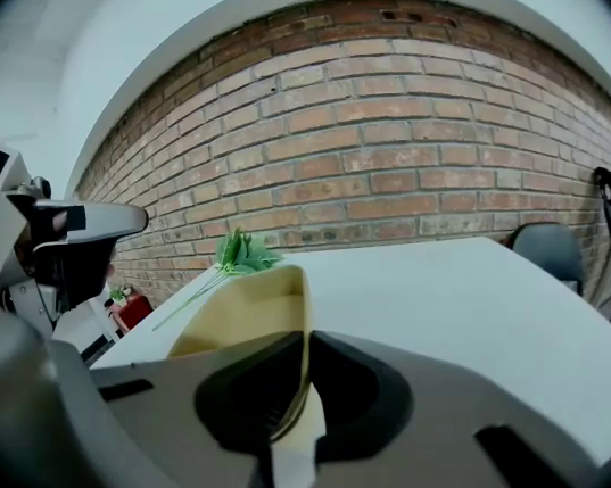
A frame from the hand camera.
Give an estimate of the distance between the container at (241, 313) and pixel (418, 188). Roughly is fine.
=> Somewhere around 17 in.
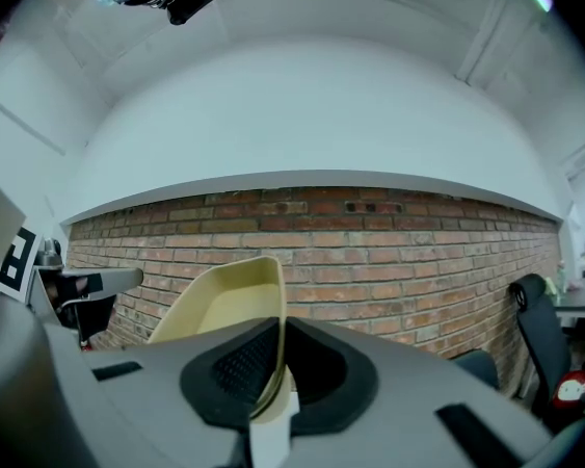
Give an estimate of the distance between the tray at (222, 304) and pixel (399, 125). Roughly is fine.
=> Somewhere around 30 in.
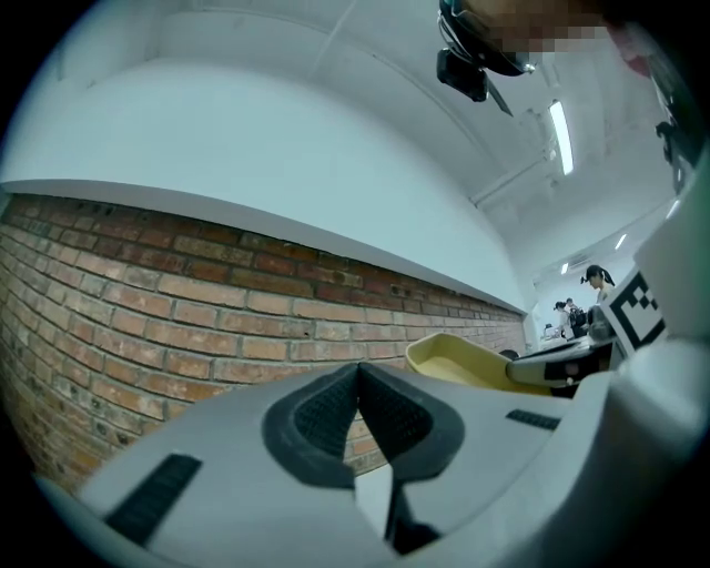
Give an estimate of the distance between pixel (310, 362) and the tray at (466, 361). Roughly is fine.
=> Somewhere around 14 in.
